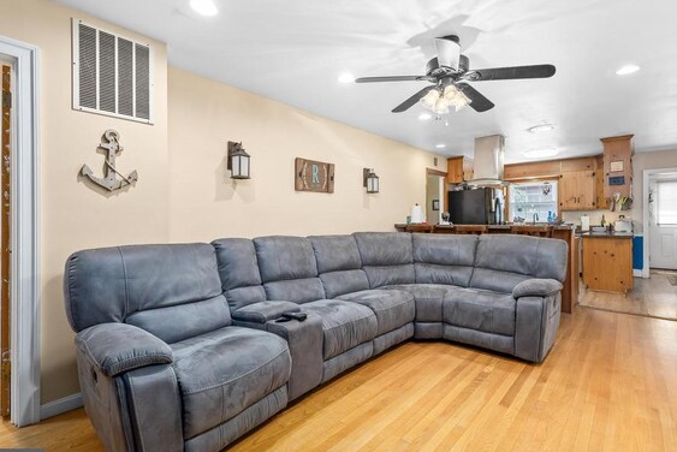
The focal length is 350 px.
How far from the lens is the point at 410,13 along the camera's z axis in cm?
218

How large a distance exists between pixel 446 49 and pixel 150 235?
2.52 metres

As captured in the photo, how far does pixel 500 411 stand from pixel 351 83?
3.00 m

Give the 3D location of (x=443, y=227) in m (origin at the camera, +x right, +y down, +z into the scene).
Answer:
(1.54, 0.02, 5.06)

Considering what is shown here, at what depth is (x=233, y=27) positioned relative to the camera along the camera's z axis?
7.88 feet

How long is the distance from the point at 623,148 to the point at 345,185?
442 cm

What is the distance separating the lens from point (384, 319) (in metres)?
3.07

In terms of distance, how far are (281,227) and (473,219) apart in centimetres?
318

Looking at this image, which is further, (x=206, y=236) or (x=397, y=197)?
(x=397, y=197)

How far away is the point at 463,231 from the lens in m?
4.94

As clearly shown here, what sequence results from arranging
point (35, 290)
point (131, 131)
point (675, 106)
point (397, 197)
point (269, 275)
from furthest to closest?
1. point (397, 197)
2. point (675, 106)
3. point (269, 275)
4. point (131, 131)
5. point (35, 290)

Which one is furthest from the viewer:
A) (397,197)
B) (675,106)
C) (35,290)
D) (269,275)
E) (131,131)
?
(397,197)

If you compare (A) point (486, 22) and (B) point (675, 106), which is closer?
(A) point (486, 22)

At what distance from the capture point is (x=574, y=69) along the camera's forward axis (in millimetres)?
2961

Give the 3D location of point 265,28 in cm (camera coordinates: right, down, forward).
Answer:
(-51, -138, 240)

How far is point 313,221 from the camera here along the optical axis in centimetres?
432

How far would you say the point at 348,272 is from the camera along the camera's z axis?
146 inches

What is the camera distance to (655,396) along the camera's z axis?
7.77 feet

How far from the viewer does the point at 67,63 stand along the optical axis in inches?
88.0

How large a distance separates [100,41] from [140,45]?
253 mm

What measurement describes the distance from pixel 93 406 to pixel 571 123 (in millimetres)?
5730

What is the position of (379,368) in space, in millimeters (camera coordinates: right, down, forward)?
(344, 1188, 2905)

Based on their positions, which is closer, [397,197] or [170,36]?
[170,36]
